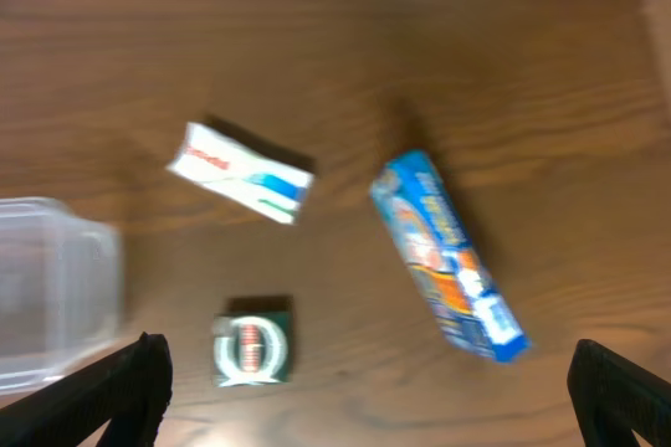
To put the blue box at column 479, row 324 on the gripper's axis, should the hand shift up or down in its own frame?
down

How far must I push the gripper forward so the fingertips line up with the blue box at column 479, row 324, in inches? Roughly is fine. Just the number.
7

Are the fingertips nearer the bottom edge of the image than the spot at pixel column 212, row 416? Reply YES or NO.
NO

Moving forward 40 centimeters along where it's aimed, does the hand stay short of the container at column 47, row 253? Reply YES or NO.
NO

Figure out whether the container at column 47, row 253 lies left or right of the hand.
left

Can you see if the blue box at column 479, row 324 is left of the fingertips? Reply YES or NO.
NO

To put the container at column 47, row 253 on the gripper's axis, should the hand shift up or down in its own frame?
down

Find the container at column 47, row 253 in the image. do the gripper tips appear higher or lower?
lower

